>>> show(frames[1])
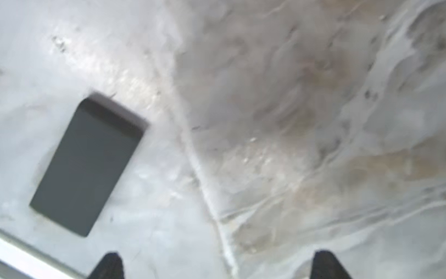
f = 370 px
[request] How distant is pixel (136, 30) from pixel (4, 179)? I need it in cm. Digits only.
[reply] 7.9
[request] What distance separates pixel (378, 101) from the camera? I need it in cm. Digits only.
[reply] 13.4
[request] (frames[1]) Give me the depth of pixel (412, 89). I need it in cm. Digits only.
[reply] 13.2
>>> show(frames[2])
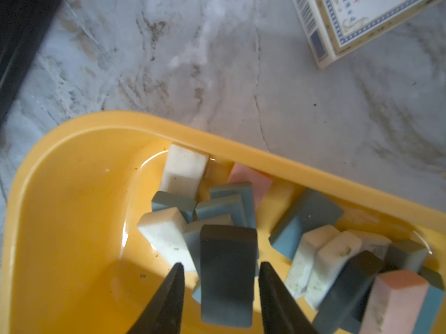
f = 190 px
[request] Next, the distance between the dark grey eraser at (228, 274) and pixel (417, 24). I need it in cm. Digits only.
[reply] 16.0
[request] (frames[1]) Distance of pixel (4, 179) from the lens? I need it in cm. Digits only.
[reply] 15.2
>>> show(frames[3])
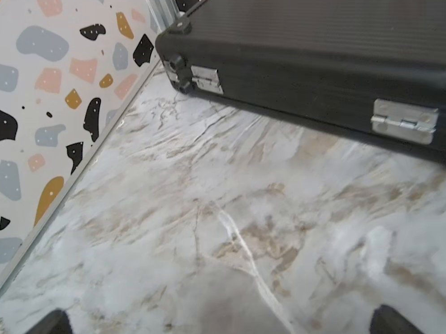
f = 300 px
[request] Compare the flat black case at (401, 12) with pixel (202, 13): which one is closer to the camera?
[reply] flat black case at (401, 12)
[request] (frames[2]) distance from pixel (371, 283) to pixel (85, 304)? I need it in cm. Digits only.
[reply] 17.1
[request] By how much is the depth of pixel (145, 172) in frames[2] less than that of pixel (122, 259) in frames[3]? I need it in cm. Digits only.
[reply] 9.1
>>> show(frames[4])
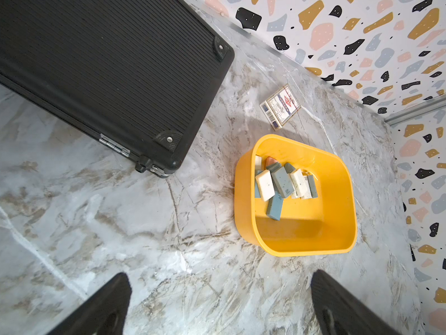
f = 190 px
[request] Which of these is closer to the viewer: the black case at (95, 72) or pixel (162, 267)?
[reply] black case at (95, 72)
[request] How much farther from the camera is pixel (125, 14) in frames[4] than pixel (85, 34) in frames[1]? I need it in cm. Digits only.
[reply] 8.8
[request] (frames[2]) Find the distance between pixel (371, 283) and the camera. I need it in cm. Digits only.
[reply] 9.4
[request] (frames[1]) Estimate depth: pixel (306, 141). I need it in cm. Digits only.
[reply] 14.1
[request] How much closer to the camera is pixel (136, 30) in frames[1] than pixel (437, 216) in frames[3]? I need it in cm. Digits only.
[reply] 4.2
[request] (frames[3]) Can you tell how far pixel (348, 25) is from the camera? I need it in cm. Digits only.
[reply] 20.4
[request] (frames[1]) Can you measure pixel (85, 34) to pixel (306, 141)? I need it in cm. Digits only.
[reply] 8.9
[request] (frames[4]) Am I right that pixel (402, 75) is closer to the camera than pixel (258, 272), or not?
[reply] no
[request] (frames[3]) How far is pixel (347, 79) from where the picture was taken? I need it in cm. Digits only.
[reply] 18.2
